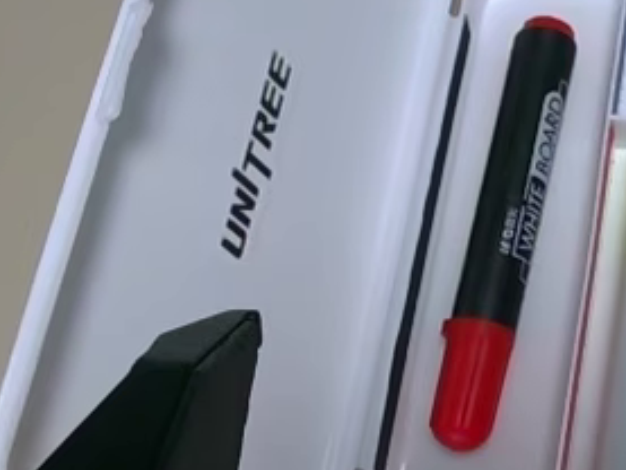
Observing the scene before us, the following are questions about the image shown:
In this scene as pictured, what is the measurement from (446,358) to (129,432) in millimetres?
149

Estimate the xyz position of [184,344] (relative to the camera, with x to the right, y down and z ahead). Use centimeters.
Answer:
(-1.5, 1.3, 10.8)

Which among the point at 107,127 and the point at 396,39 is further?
the point at 396,39

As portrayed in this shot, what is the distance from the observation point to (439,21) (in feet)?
0.883

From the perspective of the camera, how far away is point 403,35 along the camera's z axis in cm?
26.3

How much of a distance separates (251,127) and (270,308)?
1.76 inches

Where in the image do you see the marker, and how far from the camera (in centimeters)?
[507,242], 23.3 centimeters

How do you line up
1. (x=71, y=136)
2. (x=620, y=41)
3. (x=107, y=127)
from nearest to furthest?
(x=107, y=127) → (x=620, y=41) → (x=71, y=136)

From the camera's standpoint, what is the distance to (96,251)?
197mm

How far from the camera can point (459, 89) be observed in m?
0.268

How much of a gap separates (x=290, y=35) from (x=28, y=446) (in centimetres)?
12.0

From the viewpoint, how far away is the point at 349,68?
25.0 cm

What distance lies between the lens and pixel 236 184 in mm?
222

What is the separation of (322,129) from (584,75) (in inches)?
3.12

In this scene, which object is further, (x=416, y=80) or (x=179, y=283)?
(x=416, y=80)

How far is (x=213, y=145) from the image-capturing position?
0.219 meters

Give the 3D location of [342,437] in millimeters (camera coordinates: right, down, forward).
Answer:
(8, 52, 229)

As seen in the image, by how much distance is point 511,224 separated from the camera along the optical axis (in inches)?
9.24
